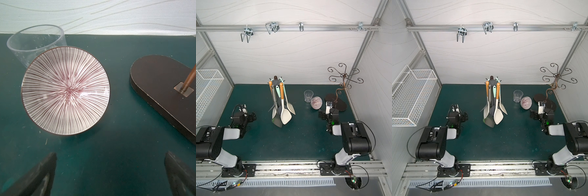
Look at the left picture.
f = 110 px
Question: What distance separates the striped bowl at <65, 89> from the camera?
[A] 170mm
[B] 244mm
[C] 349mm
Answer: A

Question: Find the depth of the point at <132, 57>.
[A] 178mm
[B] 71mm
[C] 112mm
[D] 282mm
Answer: D

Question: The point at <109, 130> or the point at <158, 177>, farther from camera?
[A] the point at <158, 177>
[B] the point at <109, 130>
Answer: B

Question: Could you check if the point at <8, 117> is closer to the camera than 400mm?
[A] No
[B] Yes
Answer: B

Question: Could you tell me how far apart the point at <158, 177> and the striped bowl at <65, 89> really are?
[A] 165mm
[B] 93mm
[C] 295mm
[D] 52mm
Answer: A

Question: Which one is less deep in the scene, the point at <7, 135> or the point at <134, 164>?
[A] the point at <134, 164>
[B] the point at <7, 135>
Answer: A

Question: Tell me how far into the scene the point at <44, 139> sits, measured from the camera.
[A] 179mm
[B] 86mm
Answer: A

